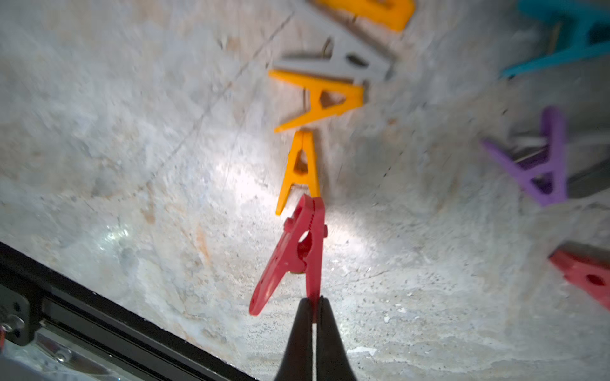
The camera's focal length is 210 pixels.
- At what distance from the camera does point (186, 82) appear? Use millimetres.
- 119 millimetres.
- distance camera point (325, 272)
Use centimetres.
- 14.8 centimetres.
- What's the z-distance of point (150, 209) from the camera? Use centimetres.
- 14.9 centimetres.
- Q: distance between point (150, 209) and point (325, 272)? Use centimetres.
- 12.9 centimetres.
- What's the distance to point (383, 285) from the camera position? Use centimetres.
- 14.6 centimetres.
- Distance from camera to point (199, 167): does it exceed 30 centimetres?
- No.
